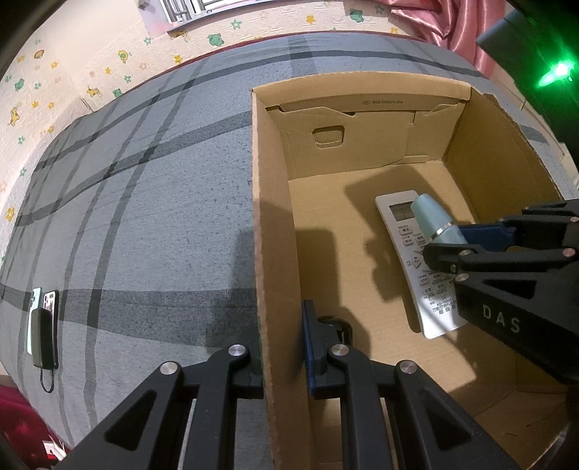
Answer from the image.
what depth is the spot at [206, 340] at
[inches] Use a full sentence. The image puts the spot at [206, 340] at a depth of 7.0 in.
Depth difference? the spot at [457, 155] vs. the spot at [291, 392]. [inches] Use a full sentence. Along the depth axis, the spot at [457, 155] lies beyond the spot at [291, 392] by 4.1 in.
Determine whether the spot at [225, 350] is positioned farther from the camera than the spot at [277, 224]. no
Tell me the distance between the camera and the spot at [240, 267]. [inches] Use a full sentence. The spot at [240, 267] has a depth from the camera of 8.1 in.
